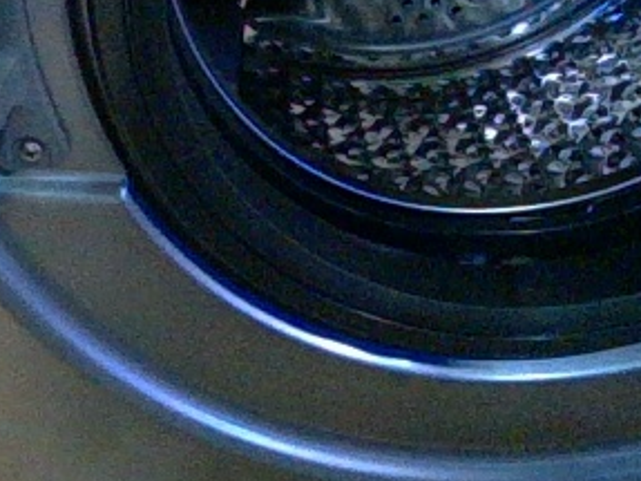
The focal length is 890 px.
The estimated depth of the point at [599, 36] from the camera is 66.4 cm.
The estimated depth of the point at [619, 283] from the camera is 45.6 cm.
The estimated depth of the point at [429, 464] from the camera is 46.9 cm.
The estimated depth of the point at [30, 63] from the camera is 31.6 cm.
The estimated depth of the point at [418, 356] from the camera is 44.2 cm.
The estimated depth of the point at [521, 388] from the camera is 45.3 cm.
